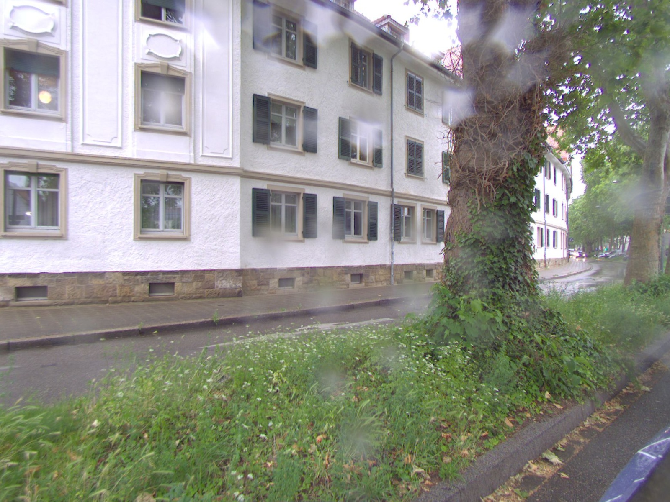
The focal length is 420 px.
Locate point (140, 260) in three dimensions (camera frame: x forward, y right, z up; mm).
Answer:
(11453, -5468, -261)

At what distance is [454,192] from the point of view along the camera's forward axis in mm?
5157

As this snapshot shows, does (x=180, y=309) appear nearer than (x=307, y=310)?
Yes

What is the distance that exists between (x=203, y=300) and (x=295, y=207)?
16.1 feet

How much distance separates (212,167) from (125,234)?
3064mm

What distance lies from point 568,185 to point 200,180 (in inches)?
2052

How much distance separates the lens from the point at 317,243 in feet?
48.8

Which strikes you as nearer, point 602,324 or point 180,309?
point 602,324

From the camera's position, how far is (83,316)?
29.3 feet

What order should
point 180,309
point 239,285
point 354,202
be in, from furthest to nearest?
point 354,202, point 239,285, point 180,309

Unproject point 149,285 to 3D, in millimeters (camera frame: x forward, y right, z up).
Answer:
(11552, -5254, -956)

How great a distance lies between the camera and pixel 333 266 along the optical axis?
1531 cm

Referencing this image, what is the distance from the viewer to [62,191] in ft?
34.7

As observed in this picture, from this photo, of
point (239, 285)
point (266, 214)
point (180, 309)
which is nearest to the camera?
point (180, 309)

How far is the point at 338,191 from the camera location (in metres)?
15.6

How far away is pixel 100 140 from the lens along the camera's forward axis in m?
11.0

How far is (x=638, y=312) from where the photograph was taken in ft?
21.2

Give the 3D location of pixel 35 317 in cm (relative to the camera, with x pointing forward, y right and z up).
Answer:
(872, -646, -138)

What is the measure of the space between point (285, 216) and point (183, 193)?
358 cm

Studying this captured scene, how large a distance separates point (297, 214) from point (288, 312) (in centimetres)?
493

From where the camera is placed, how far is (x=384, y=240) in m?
17.5

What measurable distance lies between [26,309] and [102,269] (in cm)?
195

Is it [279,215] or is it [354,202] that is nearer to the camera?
[279,215]
